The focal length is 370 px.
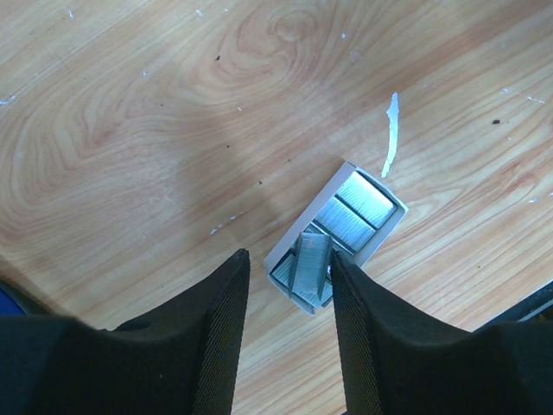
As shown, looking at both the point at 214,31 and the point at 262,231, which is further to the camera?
the point at 262,231

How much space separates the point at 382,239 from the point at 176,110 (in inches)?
3.77

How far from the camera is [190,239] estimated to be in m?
0.154

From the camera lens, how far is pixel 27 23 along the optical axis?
0.128m

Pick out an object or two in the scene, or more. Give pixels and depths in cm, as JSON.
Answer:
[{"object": "staple tray", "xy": [304, 213], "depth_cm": 15.4}]

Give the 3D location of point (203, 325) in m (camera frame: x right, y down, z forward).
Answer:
(-0.015, 0.024, 0.076)

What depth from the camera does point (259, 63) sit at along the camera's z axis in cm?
13.9

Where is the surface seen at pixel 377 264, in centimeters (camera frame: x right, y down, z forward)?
(4.5, 2.6, 16.7)

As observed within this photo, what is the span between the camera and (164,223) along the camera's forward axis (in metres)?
0.151

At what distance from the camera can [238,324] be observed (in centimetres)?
11.4

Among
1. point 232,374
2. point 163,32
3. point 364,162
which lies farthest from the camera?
point 364,162

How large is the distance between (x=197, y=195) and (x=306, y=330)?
0.080 meters

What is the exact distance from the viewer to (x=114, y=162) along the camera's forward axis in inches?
5.63

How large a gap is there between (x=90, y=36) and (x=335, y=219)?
0.111 metres

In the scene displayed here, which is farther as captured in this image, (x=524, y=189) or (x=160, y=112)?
(x=524, y=189)

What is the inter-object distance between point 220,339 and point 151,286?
3.17 inches

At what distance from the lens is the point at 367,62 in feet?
0.469

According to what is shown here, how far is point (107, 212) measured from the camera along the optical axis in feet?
0.485
